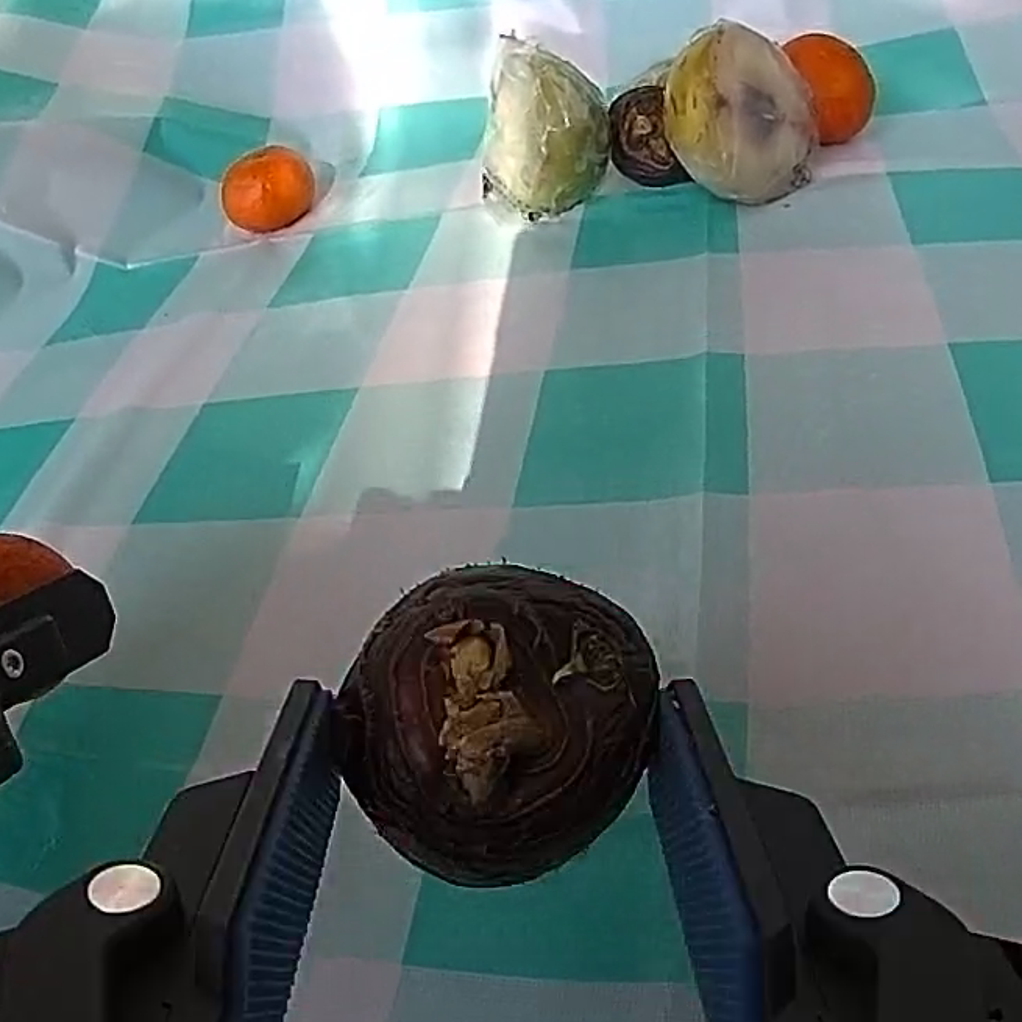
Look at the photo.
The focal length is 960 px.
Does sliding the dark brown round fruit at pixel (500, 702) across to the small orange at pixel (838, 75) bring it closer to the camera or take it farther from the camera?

farther

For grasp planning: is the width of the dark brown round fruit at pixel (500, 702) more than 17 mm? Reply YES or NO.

YES

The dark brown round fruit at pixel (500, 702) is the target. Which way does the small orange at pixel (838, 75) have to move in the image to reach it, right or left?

left

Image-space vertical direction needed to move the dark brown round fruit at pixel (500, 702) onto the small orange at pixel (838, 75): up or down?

up

